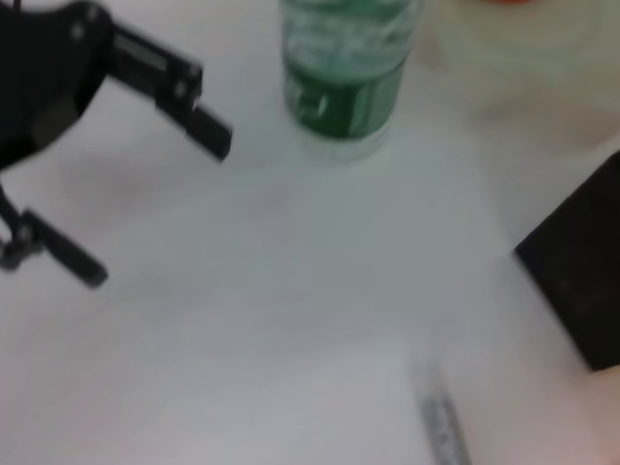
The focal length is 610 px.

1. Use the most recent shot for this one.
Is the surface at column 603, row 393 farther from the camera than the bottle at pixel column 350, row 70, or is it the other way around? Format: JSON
{"answer": "surface at column 603, row 393"}
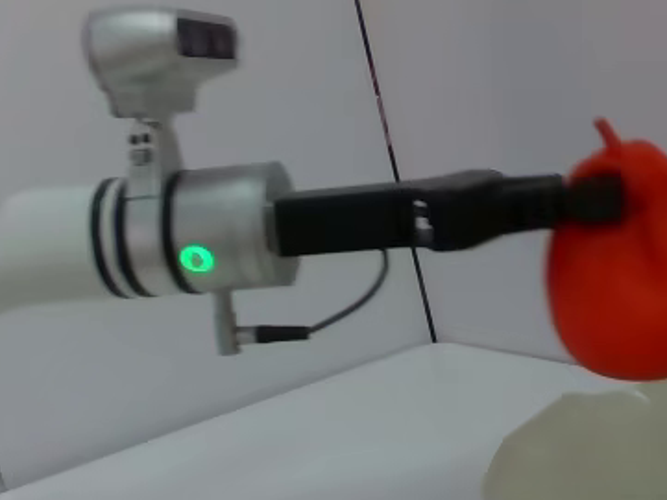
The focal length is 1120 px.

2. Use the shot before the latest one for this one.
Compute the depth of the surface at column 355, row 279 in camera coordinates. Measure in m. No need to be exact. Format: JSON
{"answer_m": 0.32}
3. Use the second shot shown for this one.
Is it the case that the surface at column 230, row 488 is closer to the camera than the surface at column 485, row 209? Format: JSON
{"answer": false}
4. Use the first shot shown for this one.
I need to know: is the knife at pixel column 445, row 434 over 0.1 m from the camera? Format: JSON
{"answer": true}
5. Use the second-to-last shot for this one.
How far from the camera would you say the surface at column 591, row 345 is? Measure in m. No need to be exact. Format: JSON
{"answer_m": 0.29}
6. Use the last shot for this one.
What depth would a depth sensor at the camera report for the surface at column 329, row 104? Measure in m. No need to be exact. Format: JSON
{"answer_m": 0.98}
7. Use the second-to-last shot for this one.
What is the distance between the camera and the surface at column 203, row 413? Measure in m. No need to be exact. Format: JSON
{"answer_m": 0.29}
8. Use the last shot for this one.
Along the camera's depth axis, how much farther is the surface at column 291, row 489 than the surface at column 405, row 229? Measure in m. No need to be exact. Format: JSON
{"answer_m": 0.25}
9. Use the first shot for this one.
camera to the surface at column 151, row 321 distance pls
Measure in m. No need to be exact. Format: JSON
{"answer_m": 0.30}
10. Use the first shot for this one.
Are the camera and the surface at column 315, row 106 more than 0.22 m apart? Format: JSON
{"answer": true}
